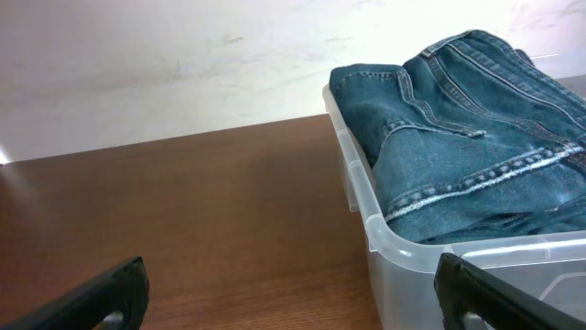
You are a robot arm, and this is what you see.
proximity winner the surface at column 76, row 247 vs the surface at column 138, row 181:
the surface at column 76, row 247
depth of the surface at column 423, row 115:
263 mm
distance from camera to the surface at column 254, row 22:
534 mm
